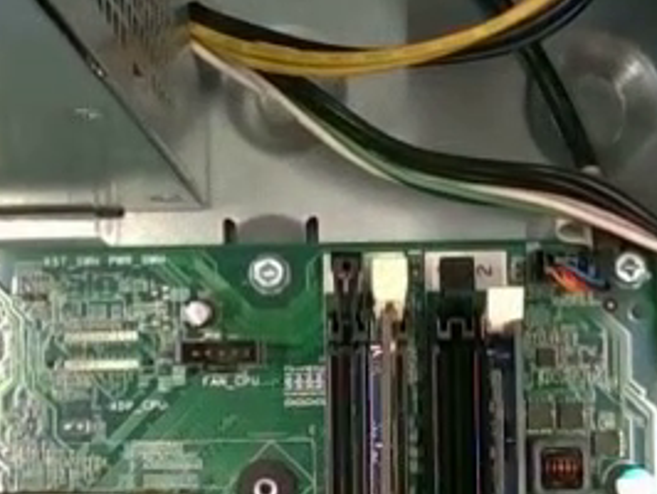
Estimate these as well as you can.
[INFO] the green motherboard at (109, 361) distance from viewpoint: 19.7 cm
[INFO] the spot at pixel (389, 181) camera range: 20.9 cm
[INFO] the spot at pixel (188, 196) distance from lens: 19.6 cm
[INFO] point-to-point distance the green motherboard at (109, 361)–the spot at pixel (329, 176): 6.0 cm
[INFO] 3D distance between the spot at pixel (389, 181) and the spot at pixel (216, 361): 5.3 cm
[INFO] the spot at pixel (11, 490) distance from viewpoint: 19.3 cm
